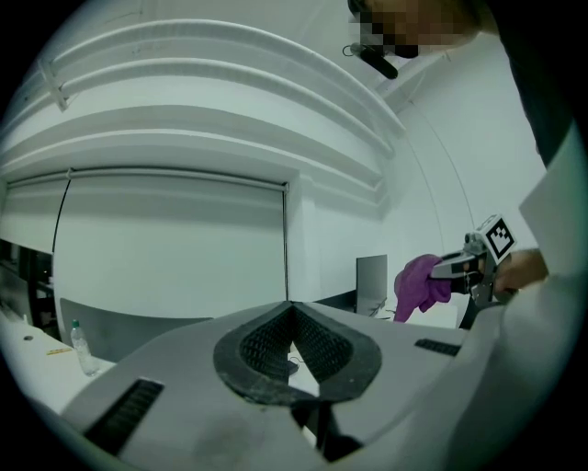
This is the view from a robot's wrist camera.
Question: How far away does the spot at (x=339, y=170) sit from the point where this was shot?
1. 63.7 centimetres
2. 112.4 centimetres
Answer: 2. 112.4 centimetres

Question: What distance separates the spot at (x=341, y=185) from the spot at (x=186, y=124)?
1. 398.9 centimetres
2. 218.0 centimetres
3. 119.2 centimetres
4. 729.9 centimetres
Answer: 3. 119.2 centimetres

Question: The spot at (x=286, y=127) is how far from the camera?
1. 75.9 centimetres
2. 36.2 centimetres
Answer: 1. 75.9 centimetres

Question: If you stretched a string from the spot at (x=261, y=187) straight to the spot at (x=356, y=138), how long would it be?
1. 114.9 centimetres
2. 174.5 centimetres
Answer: 1. 114.9 centimetres

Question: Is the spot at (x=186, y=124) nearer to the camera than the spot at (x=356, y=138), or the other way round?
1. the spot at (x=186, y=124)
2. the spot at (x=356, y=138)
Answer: 1. the spot at (x=186, y=124)

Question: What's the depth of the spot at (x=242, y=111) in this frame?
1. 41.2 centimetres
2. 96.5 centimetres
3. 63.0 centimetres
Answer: 3. 63.0 centimetres

